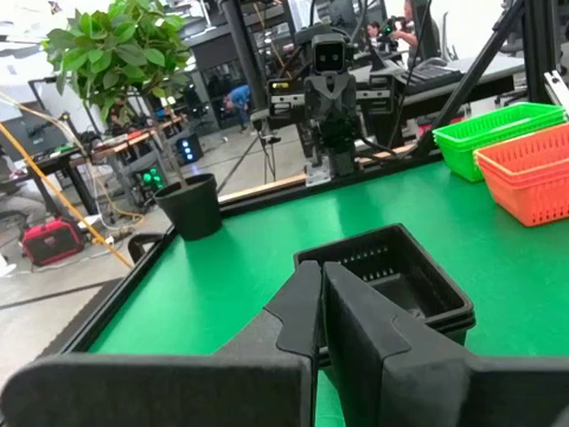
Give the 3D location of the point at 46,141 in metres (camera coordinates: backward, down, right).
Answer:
(-3.997, -0.755, -2.501)

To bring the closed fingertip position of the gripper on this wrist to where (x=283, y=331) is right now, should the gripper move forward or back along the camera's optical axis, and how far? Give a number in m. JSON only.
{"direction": "back", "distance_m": 0.043}

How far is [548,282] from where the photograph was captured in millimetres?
340

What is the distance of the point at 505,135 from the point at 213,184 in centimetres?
49.0

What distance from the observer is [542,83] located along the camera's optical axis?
656mm

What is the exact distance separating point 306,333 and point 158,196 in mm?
703

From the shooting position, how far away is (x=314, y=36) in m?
0.561

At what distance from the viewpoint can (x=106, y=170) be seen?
4.791m

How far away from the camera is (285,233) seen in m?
0.631

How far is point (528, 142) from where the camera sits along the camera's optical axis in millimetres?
484

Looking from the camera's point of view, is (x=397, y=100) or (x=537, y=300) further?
(x=397, y=100)

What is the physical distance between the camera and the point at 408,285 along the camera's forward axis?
0.383m

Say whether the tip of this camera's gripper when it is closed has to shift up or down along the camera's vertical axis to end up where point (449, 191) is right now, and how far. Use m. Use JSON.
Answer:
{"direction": "up", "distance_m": 0.053}

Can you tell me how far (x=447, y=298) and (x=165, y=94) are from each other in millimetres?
555

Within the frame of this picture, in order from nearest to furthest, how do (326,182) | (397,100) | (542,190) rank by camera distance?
1. (542,190)
2. (397,100)
3. (326,182)

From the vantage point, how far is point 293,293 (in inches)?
3.31

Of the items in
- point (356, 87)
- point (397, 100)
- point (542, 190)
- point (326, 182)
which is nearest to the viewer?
point (542, 190)

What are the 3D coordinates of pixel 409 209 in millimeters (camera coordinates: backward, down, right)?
(-567, -6, 184)

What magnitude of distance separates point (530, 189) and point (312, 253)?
0.238 meters

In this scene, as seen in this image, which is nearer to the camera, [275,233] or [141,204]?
[275,233]

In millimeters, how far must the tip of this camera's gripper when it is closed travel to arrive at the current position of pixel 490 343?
258

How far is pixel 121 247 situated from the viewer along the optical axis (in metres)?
3.611

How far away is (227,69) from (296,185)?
14.320 feet

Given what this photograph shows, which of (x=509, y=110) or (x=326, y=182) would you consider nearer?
(x=509, y=110)

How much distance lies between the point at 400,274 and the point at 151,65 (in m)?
0.478

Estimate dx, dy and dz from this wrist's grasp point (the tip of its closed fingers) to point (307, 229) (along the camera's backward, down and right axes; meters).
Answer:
(-0.504, 0.006, 0.027)

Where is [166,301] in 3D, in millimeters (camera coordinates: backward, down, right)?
(-536, 124, -166)
